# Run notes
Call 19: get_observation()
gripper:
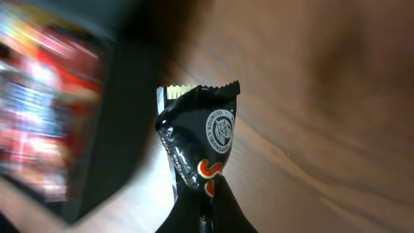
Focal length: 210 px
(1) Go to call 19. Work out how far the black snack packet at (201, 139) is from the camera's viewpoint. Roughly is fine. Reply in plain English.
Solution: 80 millimeters from the camera.
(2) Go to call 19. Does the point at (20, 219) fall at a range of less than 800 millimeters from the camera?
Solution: yes
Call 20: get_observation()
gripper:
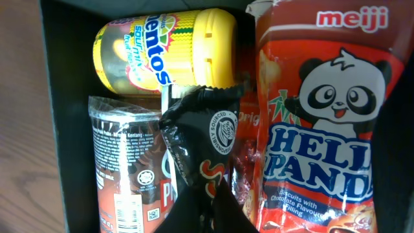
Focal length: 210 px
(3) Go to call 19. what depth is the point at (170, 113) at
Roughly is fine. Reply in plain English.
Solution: Approximately 80 millimeters.
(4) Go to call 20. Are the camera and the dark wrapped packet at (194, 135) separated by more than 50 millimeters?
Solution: yes
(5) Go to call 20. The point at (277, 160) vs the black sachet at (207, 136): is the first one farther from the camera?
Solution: yes
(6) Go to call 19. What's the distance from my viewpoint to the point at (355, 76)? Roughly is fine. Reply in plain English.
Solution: It's about 177 millimeters away.
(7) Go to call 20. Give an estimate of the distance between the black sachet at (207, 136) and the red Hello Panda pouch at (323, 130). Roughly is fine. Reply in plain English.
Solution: They're about 51 millimeters apart.
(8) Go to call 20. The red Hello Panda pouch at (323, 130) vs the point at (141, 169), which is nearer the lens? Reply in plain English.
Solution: Pretty sure it's the red Hello Panda pouch at (323, 130).
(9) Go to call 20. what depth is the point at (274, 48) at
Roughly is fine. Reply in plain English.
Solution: 90 millimeters.
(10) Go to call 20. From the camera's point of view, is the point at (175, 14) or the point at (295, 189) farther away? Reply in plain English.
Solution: The point at (175, 14), by depth.
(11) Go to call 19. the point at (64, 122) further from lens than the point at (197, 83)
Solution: no
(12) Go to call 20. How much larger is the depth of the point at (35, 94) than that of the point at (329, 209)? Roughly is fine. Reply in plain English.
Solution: 137 millimeters more distance.
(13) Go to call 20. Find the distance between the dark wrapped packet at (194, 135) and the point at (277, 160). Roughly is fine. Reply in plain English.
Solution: Just about 46 millimeters.
